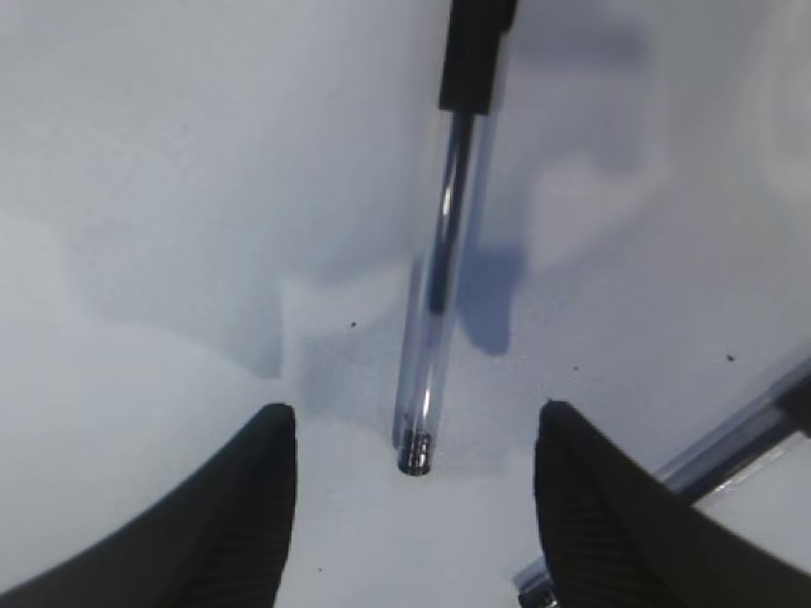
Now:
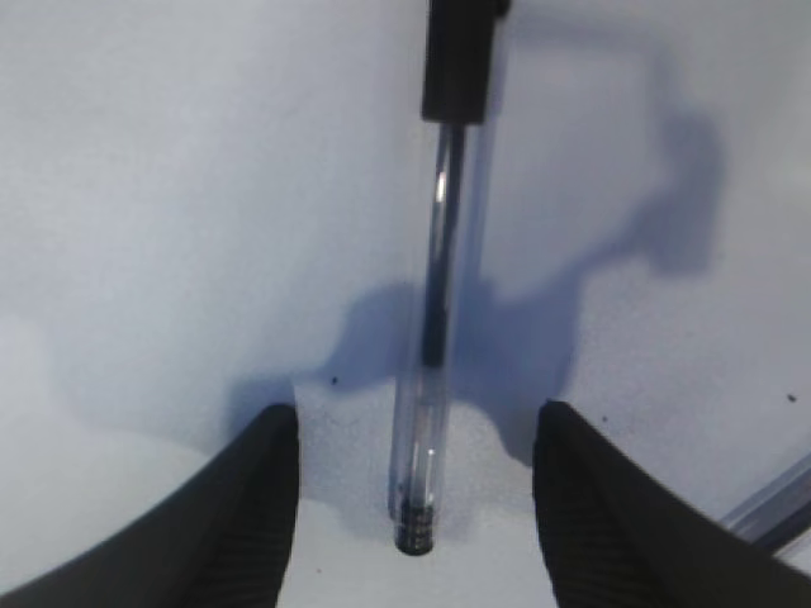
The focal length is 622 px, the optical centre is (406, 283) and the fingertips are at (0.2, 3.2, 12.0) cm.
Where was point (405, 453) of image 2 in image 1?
[410, 384]
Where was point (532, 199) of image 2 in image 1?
[524, 180]
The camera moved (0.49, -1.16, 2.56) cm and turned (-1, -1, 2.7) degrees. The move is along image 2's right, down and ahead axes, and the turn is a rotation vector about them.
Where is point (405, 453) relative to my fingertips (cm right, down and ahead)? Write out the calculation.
Match in image 1: (410, 384)
Lens distortion: small
With the camera's turn undone = (410, 384) rotated by (1, 1, -2.7) degrees = (425, 372)
Parallax in y = 372 - 453 = -81 px
Pixels from centre = 372 - 283 = 89 px
Depth = (focal length × move down - pixels from centre × move ahead) / parallax = (622 × (-1.16) - 89 × 2.56) / (-81) = (-721.52 - 227.84) / (-81) = -949.36 / (-81) = 11.7 cm
Right of the camera = (x - centre x) × depth / focal length = (405 - 406) × 11.7 / 622 = 0.0 cm
Down from the camera = (y - centre y) × depth / focal length = (453 - 283) × 11.7 / 622 = 3.2 cm
From the fingertips = (right, down, depth) - fingertips = (0.0, 3.2, 11.7) - (0.2, 3.2, 12.0) = (-0.2, 0.0, -0.3) cm
Is that point where the fingertips would close? yes
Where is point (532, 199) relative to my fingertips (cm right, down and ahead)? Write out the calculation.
Match in image 1: (524, 180)
Lens distortion: small
With the camera's turn undone = (524, 180) rotated by (1, 1, -2.7) degrees = (530, 163)
Parallax in y = 163 - 199 = -36 px
Pixels from centre = 163 - 283 = -120 px
Depth = (focal length × move down - pixels from centre × move ahead) / parallax = (622 × (-1.16) - (-120) × 2.56) / (-36) = (-721.52 - (-307.2)) / (-36) = -414.32 / (-36) = 11.5 cm
Right of the camera = (x - centre x) × depth / focal length = (532 - 406) × 11.5 / 622 = 2.3 cm
Down from the camera = (y - centre y) × depth / focal length = (199 - 283) × 11.5 / 622 = -1.6 cm
From the fingertips = (right, down, depth) - fingertips = (2.3, -1.6, 11.5) - (0.2, 3.2, 12.0) = (2.1, -4.8, -0.5) cm
Is that point where the fingertips would close? no
